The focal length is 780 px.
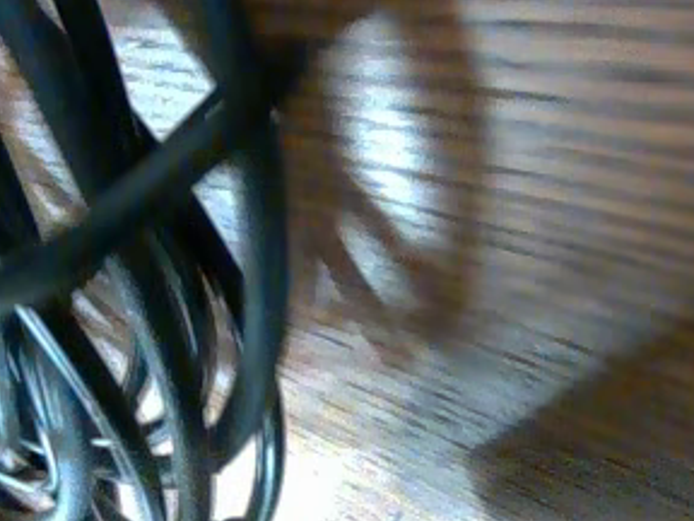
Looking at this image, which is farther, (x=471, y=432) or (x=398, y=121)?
(x=471, y=432)

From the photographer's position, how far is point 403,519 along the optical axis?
10.9cm

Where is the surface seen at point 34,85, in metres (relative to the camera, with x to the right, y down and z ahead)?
(-0.029, -0.016, 0.073)

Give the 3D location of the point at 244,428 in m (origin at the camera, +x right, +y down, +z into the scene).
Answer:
(-0.012, 0.020, 0.092)

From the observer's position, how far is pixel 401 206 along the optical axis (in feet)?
0.23

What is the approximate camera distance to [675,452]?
67 mm

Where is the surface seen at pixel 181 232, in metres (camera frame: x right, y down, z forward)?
(-0.018, -0.003, 0.084)

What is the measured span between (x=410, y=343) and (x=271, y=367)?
0.051ft

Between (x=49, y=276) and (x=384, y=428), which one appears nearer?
(x=49, y=276)

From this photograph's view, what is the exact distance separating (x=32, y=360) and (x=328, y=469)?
45 millimetres

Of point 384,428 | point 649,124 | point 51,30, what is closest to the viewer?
point 649,124

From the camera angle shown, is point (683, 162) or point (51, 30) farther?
point (51, 30)

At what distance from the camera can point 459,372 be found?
0.08 m

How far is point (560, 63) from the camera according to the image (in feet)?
0.17

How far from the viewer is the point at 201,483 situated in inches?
3.67

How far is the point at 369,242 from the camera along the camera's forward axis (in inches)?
3.05

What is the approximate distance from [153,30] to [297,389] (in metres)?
0.05

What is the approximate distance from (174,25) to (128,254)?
0.076 ft

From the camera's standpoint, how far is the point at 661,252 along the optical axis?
0.186 ft

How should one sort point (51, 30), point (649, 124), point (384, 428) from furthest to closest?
1. point (384, 428)
2. point (51, 30)
3. point (649, 124)

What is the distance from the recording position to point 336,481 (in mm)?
116

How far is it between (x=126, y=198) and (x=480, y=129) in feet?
0.10
